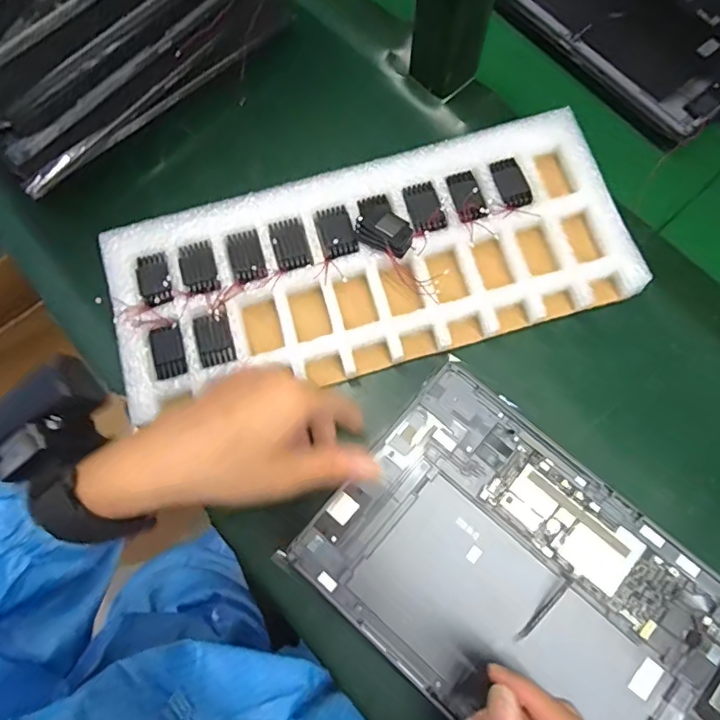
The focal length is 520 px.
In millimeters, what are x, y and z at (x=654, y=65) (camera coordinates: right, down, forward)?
(246, -246, 430)

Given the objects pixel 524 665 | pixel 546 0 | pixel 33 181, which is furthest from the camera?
pixel 546 0

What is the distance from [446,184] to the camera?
39.1cm

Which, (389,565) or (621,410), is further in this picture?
(621,410)

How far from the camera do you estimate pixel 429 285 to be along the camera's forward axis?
36.6 cm

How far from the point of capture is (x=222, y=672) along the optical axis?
0.905 ft

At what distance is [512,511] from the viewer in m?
0.325

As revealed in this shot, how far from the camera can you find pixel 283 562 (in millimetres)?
325

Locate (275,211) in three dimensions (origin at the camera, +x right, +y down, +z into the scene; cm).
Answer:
(-6.5, -11.4, 39.4)

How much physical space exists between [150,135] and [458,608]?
1.400 ft

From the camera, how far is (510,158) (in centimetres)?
39.7

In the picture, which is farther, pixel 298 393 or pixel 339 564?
pixel 339 564

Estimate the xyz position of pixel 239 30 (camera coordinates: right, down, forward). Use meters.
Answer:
(-0.096, -0.262, 0.410)

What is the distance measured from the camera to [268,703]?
275mm

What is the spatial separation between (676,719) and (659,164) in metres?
0.382

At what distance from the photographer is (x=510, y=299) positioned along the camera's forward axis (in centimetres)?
36.9

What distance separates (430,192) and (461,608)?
0.963 feet

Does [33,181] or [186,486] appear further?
[33,181]

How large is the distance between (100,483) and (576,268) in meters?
0.328

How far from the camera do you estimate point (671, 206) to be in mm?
415

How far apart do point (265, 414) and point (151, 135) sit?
29.7 centimetres

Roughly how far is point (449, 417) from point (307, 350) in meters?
0.107

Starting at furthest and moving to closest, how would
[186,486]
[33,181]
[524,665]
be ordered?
[33,181], [524,665], [186,486]
